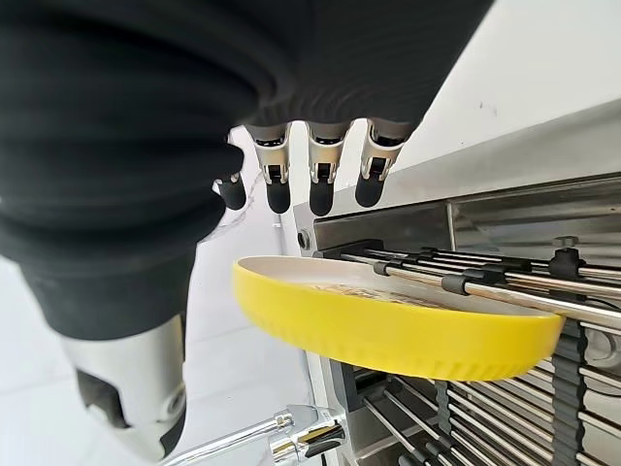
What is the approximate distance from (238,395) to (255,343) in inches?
3.52

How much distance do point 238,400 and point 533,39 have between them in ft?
1.76

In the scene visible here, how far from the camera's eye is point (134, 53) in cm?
4.1

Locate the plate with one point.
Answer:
[389,324]

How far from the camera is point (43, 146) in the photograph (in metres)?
0.04

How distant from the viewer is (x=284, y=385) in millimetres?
519

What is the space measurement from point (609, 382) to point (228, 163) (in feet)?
0.75

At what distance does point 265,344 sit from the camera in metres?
0.50

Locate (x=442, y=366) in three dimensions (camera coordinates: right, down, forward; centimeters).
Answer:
(5.2, 4.1, 10.8)

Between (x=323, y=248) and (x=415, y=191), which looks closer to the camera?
(x=415, y=191)

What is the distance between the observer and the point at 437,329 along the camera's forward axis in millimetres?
102

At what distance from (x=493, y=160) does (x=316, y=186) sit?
8.5 cm

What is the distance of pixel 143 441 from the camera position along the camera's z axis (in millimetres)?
72

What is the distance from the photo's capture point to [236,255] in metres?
0.47

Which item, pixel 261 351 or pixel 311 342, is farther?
pixel 261 351

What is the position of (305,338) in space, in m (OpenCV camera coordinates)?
(0.004, 0.036, 0.124)

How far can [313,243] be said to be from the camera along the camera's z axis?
0.36 metres

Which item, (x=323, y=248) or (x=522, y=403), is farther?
(x=323, y=248)
